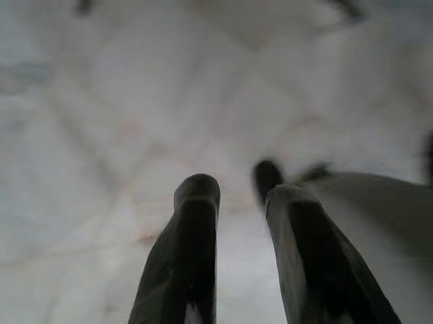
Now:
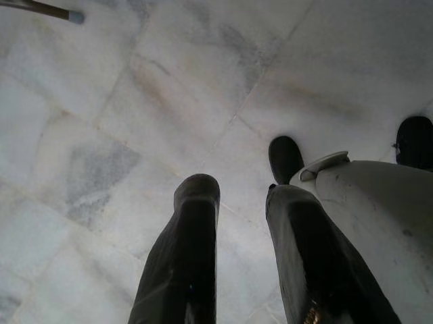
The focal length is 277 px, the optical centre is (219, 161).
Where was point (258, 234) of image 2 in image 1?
[235, 239]
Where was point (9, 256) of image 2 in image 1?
out of view
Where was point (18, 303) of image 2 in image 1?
out of view
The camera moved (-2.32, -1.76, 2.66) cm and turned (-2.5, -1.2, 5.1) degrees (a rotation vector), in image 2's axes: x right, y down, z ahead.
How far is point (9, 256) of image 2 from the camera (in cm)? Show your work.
Match in image 1: out of view, so can't triangulate
Depth ≈ 76.4 cm
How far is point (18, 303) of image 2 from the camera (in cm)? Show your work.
Match in image 1: out of view, so can't triangulate
Depth ≈ 78.6 cm
